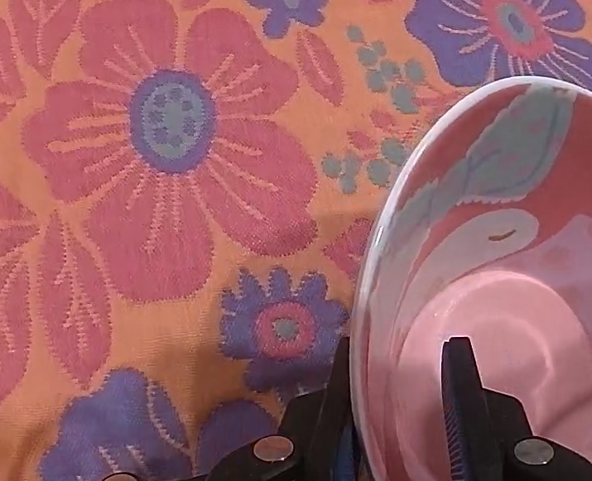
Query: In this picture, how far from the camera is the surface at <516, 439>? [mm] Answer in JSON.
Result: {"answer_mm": 79}
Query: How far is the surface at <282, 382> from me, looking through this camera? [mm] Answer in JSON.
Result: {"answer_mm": 152}
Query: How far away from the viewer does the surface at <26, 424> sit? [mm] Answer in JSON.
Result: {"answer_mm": 132}
